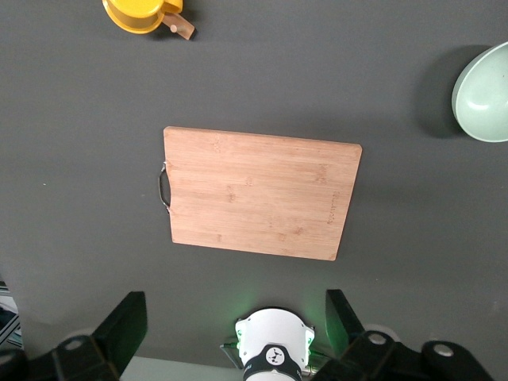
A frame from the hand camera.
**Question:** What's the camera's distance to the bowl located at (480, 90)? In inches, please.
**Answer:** 18 in

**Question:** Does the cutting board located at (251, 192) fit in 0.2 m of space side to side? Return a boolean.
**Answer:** false

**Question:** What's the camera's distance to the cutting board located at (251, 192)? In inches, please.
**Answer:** 22 in

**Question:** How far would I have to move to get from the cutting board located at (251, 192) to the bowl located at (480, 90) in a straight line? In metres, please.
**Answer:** 0.38 m

